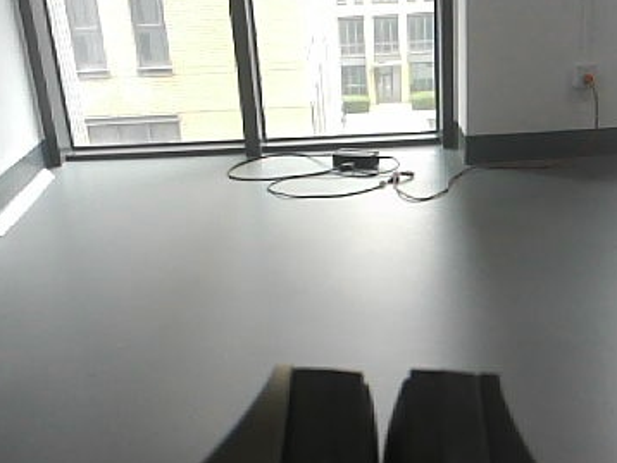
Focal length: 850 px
pixel (569, 395) observed depth:
1.79 metres.
distance from pixel (493, 6) to pixel (286, 345):
1.76 metres.
far object pixel (588, 26) vs pixel (12, 333):
Pixel (588, 26).
pixel (493, 6) depth:
3.21 metres.
pixel (450, 334) range from camera:
2.08 metres.
lens-to-pixel (286, 345) distance:
2.11 metres.
